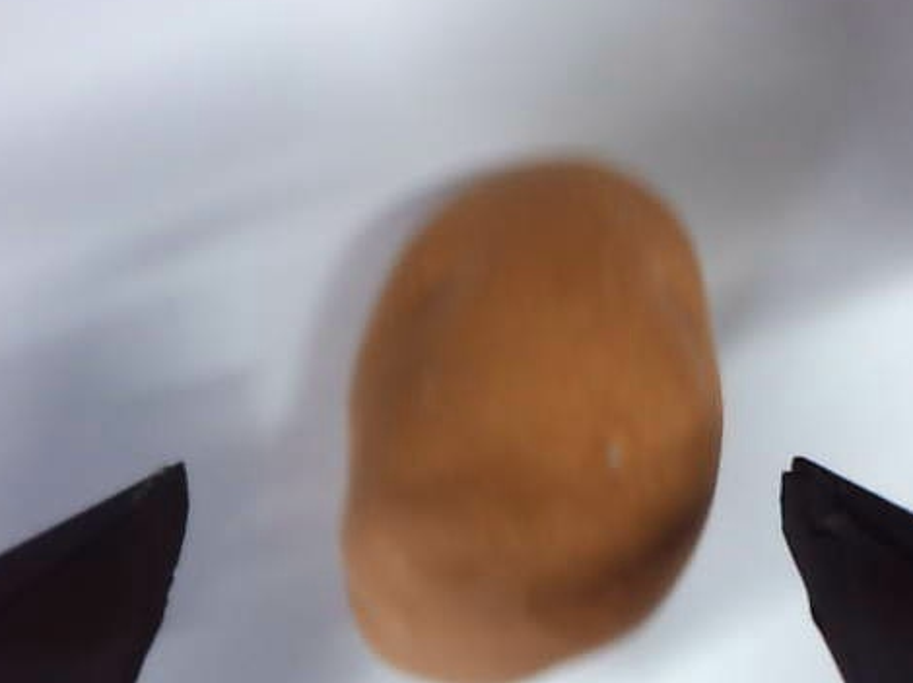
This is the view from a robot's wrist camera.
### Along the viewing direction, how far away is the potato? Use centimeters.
14.1 cm

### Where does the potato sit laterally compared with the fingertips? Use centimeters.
right: 0.7 cm

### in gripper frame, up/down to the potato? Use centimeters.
up: 0.6 cm

